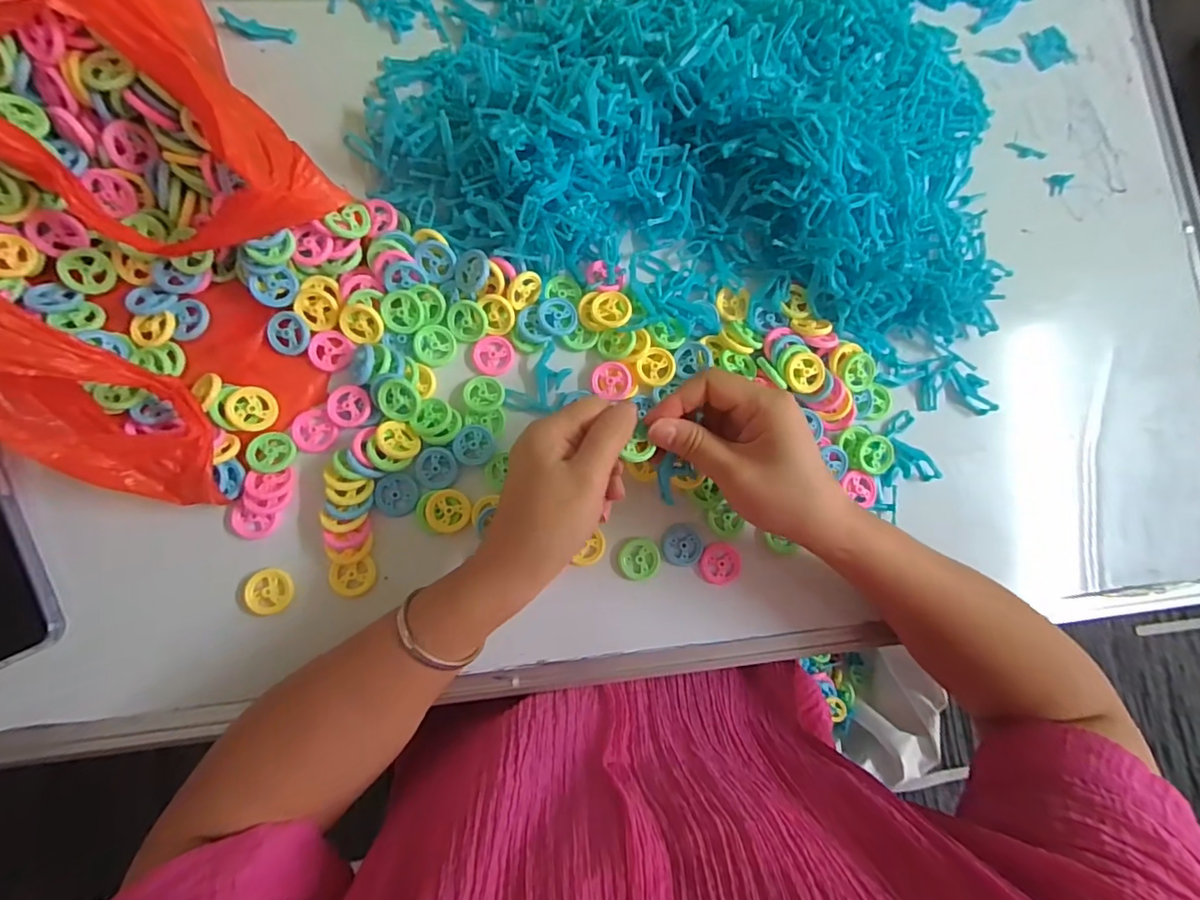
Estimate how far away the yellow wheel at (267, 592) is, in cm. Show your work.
Opposite edges: (240, 592), (295, 592)
Real span: about 3.6 cm
Apparent span = 295 - 240 = 55 px
Focal length: about 530 px
Distance from the camera = focal length * real span / apparent span = 530 * 3.6 / 55 = 34.7 cm
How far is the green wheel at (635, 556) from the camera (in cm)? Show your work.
Opposite edges: (615, 560), (661, 559)
Real span: about 3.3 cm
Apparent span = sqrt((661 - 615)^2 + (560 - 559)^2) = 46 px
Distance from the camera = focal length * real span / apparent span = 530 * 3.3 / 46 = 38.0 cm
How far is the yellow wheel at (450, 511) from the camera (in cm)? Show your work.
Opposite edges: (422, 511), (472, 511)
Real span: about 3.4 cm
Apparent span = 472 - 422 = 50 px
Distance from the camera = focal length * real span / apparent span = 530 * 3.4 / 50 = 36.0 cm
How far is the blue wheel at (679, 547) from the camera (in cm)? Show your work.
Opposite edges: (660, 545), (703, 545)
Real span: about 3.2 cm
Apparent span = 703 - 660 = 43 px
Distance from the camera = focal length * real span / apparent span = 530 * 3.2 / 43 = 39.4 cm
